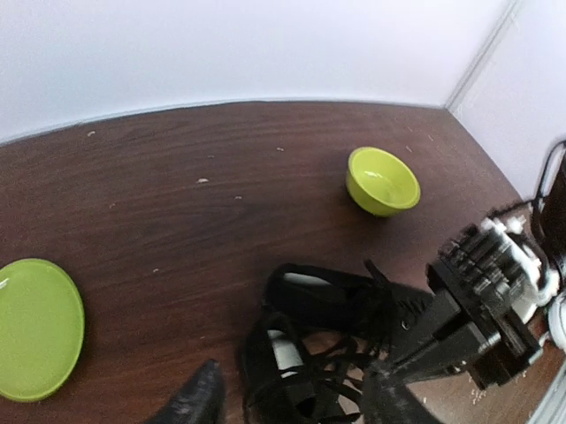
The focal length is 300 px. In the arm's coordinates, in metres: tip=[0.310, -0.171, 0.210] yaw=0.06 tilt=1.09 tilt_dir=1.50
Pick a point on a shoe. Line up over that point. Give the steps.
Shoe: pixel (292, 384)
Spot straight below the gripper: (242, 398)
Offset right in the picture ≈ 0.037 m
Offset up in the picture ≈ 0.012 m
Picture right, in the arm's axes = (cos(yaw), sin(yaw)) = (cos(0.06), sin(0.06)) = (0.998, 0.060)
Picture up, in the arm's axes = (-sin(yaw), cos(yaw)) = (-0.060, 0.998)
Move = offset right × picture right + offset up × picture up = 0.037 × (0.998, 0.060) + 0.012 × (-0.060, 0.998) = (0.036, 0.014) m
Target = tip + move = (0.310, -0.171) + (0.036, 0.014) = (0.346, -0.157) m
Length of the move = √(0.036² + 0.014²) = 0.039 m
Lined up before moving (within 0.02 m)? 0.039 ≥ 0.02, so no
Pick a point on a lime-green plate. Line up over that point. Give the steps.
Lime-green plate: pixel (42, 314)
Spot straight below the gripper: (242, 398)
Offset right in the picture ≈ -0.225 m
Offset up in the picture ≈ 0.045 m
Picture right, in the arm's axes = (cos(yaw), sin(yaw)) = (cos(0.06), sin(0.06)) = (0.998, 0.060)
Picture up, in the arm's axes = (-sin(yaw), cos(yaw)) = (-0.060, 0.998)
Move = offset right × picture right + offset up × picture up = -0.225 × (0.998, 0.060) + 0.045 × (-0.060, 0.998) = (-0.227, 0.031) m
Target = tip + move = (0.310, -0.171) + (-0.227, 0.031) = (0.083, -0.140) m
Length of the move = √((-0.227)² + 0.031²) = 0.229 m
Lined up before moving (within 0.02 m)? 0.229 ≥ 0.02, so no
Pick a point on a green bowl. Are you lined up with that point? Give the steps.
Green bowl: pixel (382, 185)
Spot straight below the gripper: (242, 398)
Offset right in the picture ≈ 0.191 m
Offset up in the picture ≈ 0.307 m
Picture right, in the arm's axes = (cos(yaw), sin(yaw)) = (cos(0.06), sin(0.06)) = (0.998, 0.060)
Picture up, in the arm's axes = (-sin(yaw), cos(yaw)) = (-0.060, 0.998)
Move = offset right × picture right + offset up × picture up = 0.191 × (0.998, 0.060) + 0.307 × (-0.060, 0.998) = (0.172, 0.318) m
Target = tip + move = (0.310, -0.171) + (0.172, 0.318) = (0.482, 0.147) m
Length of the move = √(0.172² + 0.318²) = 0.362 m
Lined up (within 0.02 m)? 0.362 ≥ 0.02, so no
